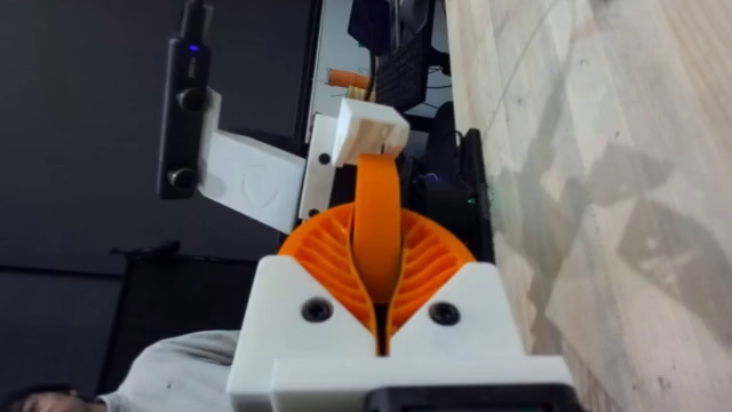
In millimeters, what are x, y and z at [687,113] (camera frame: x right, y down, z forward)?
(166, -45, 218)

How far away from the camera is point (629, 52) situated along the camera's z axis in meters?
0.263

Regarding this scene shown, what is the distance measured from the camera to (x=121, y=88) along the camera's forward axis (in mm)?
1775

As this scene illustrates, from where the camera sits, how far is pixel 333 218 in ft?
0.516

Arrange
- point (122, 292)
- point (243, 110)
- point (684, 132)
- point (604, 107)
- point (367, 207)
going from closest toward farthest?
point (367, 207)
point (684, 132)
point (604, 107)
point (122, 292)
point (243, 110)

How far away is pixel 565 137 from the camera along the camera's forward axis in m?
0.323

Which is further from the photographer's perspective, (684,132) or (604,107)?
(604,107)

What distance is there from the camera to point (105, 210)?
1628 millimetres

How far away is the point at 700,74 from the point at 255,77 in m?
2.004

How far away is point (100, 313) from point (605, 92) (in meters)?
1.750

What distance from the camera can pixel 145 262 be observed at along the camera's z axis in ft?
4.871

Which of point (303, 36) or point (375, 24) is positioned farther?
point (303, 36)

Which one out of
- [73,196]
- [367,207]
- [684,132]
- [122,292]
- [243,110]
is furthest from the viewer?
[243,110]

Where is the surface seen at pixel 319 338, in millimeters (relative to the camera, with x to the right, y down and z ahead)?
(-13, 34, 104)

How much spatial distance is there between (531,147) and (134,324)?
147.2 cm

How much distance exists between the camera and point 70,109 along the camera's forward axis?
5.602 feet

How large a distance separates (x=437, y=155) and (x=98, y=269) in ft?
4.461

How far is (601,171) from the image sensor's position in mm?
280

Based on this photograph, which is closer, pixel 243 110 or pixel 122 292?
pixel 122 292

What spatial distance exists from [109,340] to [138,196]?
1.840ft

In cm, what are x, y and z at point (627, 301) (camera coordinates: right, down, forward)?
(15.2, 6.0, 24.8)

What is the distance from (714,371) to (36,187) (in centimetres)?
202.2

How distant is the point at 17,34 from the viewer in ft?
5.705
